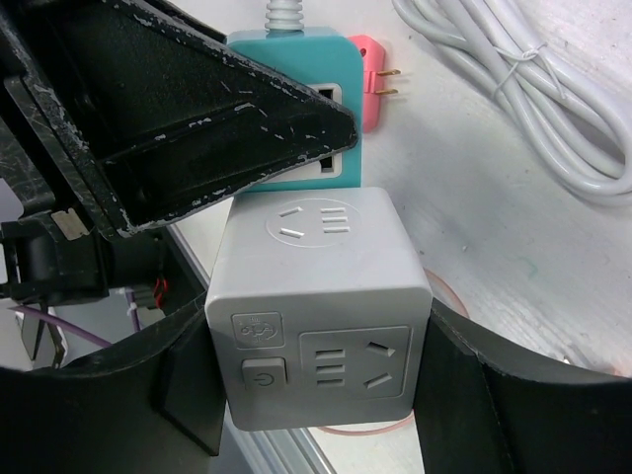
<question>which is nearer, the grey cube plug at 321,297 or the surface at 153,453</question>
<answer>the surface at 153,453</answer>
<question>How far does the surface at 215,209 lie from the point of view of this shot?</question>
<answer>399mm</answer>
<question>If I'm looking through this camera, how far away is the surface at 313,97?</question>
<answer>122mm</answer>
<question>Which is farther away in this picture, the surface at 69,70 or the surface at 566,18?</question>
<answer>the surface at 566,18</answer>
<question>How much distance lies between the grey cube plug at 321,297 and the surface at 153,453, point to point?</question>
<answer>48mm</answer>
